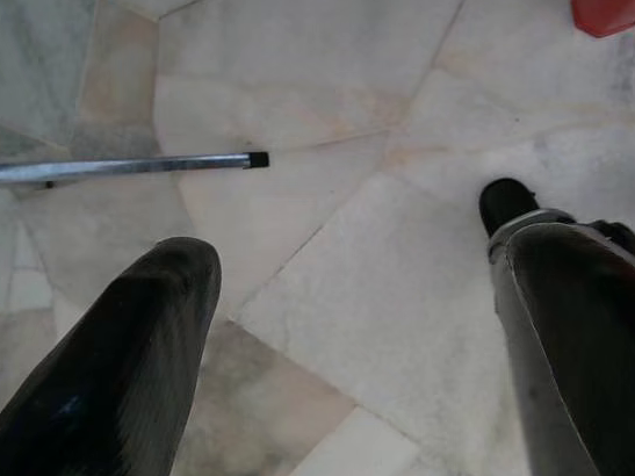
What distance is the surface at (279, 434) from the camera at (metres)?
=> 0.732 m.
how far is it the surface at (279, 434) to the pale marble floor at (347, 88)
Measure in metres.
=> 0.518 m.
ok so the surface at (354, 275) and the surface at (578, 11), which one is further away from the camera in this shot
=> The surface at (354, 275).
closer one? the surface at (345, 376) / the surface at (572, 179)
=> The surface at (572, 179).
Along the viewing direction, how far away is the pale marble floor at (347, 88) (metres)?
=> 0.625 m.
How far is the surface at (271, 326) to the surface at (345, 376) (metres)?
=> 0.130 m.
